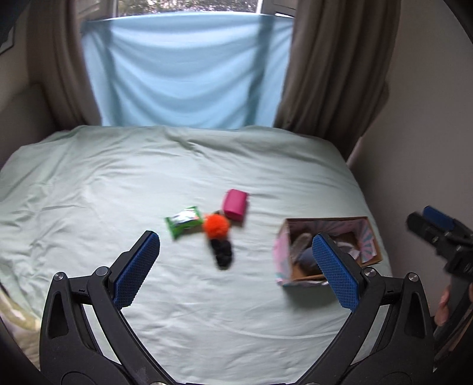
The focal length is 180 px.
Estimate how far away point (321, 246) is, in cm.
9.7
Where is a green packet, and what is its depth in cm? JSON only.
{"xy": [183, 221], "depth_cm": 51.2}
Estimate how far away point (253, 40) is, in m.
0.75
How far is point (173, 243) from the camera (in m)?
0.50
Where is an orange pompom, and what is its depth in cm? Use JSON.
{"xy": [216, 226], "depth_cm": 49.7}
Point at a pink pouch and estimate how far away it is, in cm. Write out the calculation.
Location: (235, 203)
Edges: (223, 202), (246, 207)
Span in pixels = sqrt((246 - 223)^2 + (207 - 202)^2) = 24 px
Real span ≈ 7.4 cm
Depth = focal length * real span / span in pixels = 180 * 7.4 / 24 = 55.5 cm
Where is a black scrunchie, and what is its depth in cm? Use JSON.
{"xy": [222, 255], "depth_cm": 47.7}
